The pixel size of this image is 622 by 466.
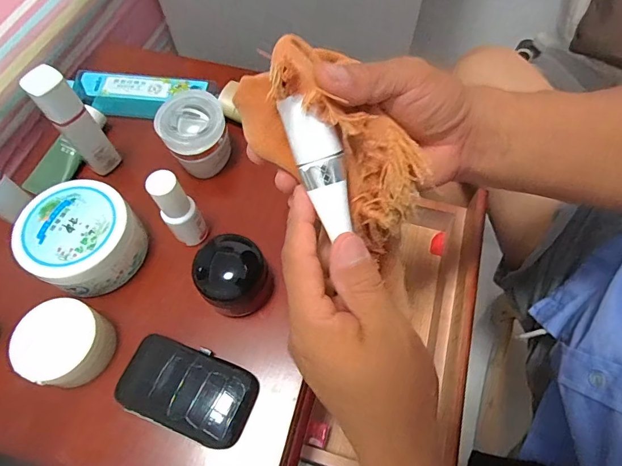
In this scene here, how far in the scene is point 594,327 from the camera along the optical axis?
0.333m

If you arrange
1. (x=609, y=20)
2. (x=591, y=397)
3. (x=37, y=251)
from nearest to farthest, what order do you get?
(x=591, y=397) < (x=37, y=251) < (x=609, y=20)

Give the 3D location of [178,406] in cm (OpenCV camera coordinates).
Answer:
(-10.4, 13.6, 32.5)

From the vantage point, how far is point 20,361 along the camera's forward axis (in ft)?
1.034

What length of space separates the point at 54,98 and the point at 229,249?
19.9 centimetres

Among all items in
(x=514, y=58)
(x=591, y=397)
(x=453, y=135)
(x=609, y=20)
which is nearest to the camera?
(x=453, y=135)

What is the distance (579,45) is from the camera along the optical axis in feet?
2.362

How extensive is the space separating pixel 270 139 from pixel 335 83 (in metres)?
0.055

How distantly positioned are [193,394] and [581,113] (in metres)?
0.350

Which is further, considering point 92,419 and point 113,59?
point 113,59

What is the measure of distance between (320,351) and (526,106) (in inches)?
8.35

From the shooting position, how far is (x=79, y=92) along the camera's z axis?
0.464 metres

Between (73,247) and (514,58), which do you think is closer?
(73,247)

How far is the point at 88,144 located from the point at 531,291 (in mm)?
556

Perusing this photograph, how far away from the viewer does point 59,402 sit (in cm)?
33.2

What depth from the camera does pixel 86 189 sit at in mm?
375

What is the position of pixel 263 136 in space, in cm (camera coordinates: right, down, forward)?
(-3.0, -6.0, 25.7)

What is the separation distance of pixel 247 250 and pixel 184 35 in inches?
21.98

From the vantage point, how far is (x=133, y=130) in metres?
0.476

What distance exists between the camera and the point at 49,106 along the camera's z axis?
35.8cm

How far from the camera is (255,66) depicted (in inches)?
32.04

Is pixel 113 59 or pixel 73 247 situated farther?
pixel 113 59

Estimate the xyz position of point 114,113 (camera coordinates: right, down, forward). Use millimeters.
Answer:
(-229, -139, 480)
